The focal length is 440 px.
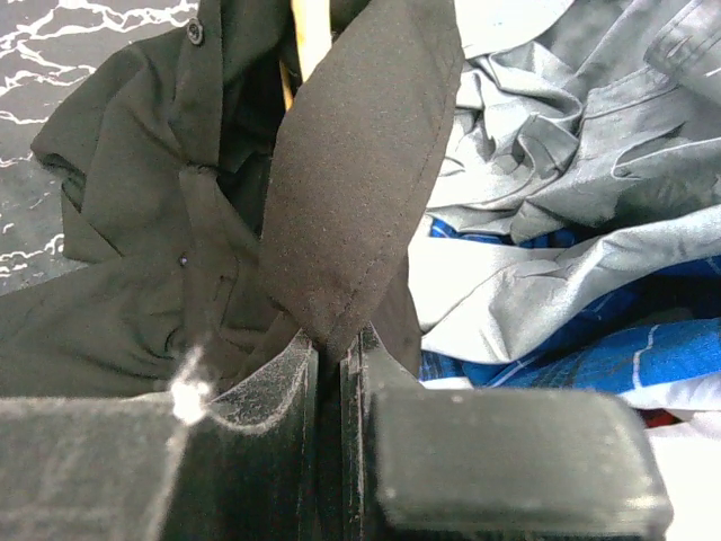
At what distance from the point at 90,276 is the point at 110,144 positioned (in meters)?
0.109

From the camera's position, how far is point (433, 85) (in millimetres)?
124

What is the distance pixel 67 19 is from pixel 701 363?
0.538 m

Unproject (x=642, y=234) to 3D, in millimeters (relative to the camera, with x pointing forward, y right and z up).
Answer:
(260, 167, 23)

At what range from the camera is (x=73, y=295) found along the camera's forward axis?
1.107 feet

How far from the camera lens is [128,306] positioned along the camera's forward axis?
0.351m

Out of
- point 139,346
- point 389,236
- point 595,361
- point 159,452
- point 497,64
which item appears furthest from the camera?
point 497,64

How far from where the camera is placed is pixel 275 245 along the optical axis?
0.116 metres

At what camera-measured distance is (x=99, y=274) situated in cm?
34.6

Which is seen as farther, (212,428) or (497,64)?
(497,64)

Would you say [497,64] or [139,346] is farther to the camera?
[497,64]

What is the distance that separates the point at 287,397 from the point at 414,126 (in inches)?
3.00

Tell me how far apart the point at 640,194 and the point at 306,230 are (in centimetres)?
29.9

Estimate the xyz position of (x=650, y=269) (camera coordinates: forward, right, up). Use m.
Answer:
(0.289, 0.191, 0.003)

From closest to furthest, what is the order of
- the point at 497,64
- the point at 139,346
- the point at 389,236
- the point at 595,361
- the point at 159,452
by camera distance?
1. the point at 159,452
2. the point at 389,236
3. the point at 595,361
4. the point at 139,346
5. the point at 497,64

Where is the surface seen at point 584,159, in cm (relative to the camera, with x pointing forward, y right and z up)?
(38.5, 19.5, 10.1)

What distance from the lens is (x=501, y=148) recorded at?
0.433 metres

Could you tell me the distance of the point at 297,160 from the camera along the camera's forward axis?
10.8 cm

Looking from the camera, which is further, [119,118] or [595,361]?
[119,118]

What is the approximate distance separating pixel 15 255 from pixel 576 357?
433 mm

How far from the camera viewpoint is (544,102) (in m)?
0.439

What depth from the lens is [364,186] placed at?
10.5 cm

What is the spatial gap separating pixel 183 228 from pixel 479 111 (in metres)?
0.318
